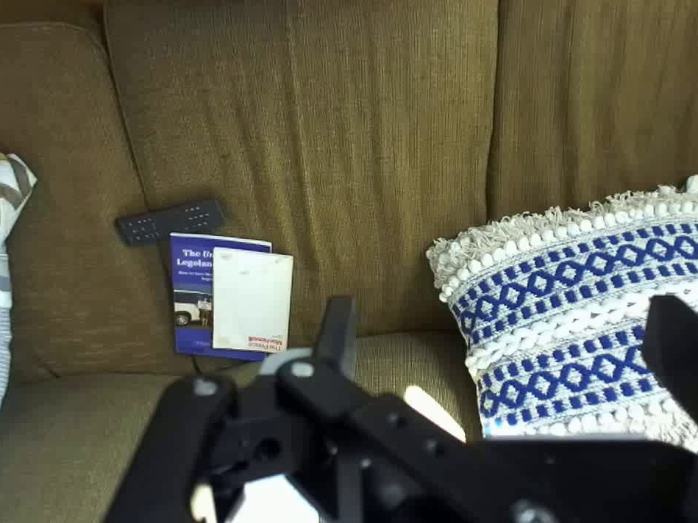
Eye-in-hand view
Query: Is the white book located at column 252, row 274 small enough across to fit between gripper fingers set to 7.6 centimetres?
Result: Nope.
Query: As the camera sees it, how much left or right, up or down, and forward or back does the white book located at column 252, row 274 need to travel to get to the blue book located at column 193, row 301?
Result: Left: 10.3 centimetres, down: 4.6 centimetres and forward: 2.0 centimetres.
